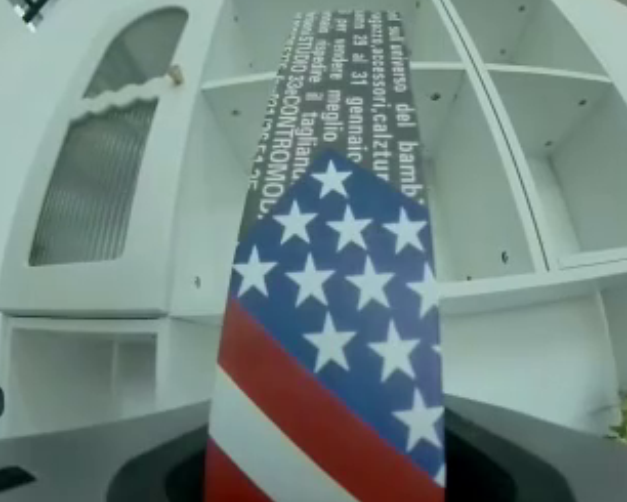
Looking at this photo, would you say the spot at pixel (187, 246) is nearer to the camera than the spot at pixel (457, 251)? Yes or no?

yes

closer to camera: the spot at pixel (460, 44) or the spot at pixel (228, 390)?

the spot at pixel (228, 390)

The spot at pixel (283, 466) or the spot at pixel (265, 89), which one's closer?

the spot at pixel (283, 466)

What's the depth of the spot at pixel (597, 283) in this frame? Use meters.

about 0.327 metres

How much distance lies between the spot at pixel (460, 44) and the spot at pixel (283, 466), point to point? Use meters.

about 0.554 metres

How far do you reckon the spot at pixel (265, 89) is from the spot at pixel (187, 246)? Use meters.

about 0.252 metres

